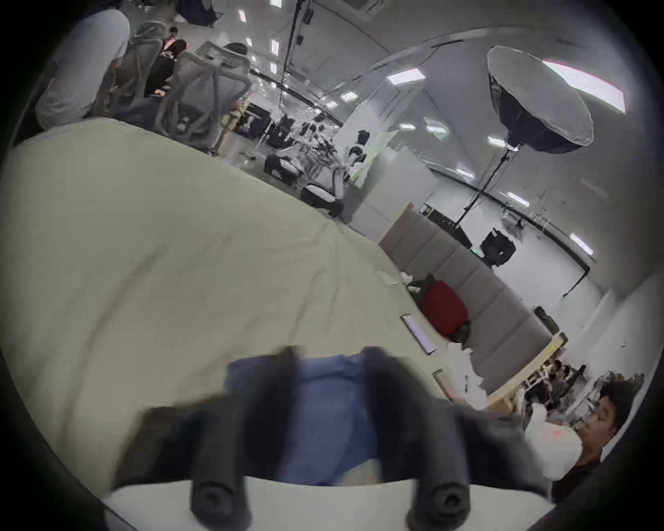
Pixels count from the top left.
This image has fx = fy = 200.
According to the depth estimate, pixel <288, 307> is 34.0cm from the camera.
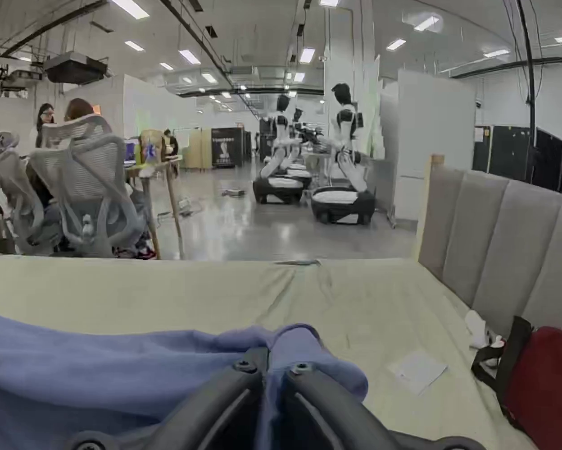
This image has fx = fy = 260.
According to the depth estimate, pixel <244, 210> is 330.0cm from the camera.
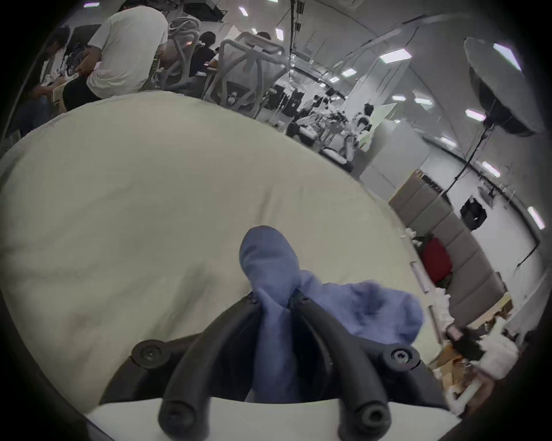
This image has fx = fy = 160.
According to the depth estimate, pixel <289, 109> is 532.1cm from the camera.
